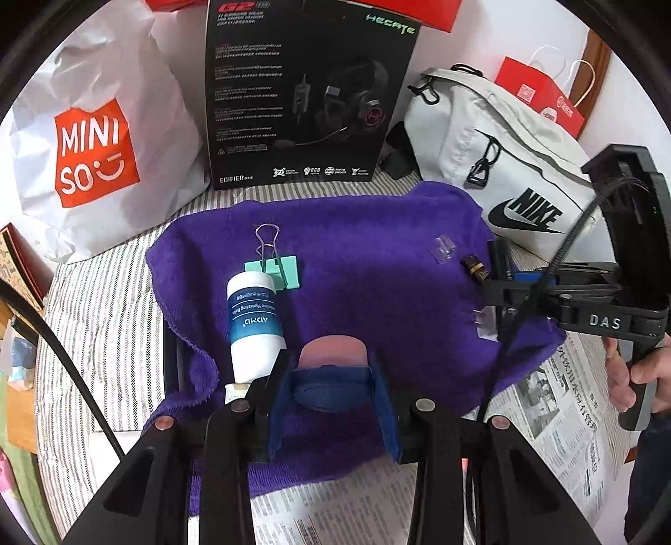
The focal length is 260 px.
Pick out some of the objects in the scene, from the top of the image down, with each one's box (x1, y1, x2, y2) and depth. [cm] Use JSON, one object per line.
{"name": "white Nike bag", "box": [405, 68, 595, 260], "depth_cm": 23.0}
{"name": "purple towel", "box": [146, 182, 565, 496], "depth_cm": 23.5}
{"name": "mint green binder clip", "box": [244, 223, 300, 291], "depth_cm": 20.0}
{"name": "clear plastic piece", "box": [429, 234, 456, 264], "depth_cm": 24.0}
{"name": "white bottle", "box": [227, 271, 286, 384], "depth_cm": 14.6}
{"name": "clear plastic piece", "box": [473, 306, 498, 342], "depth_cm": 20.7}

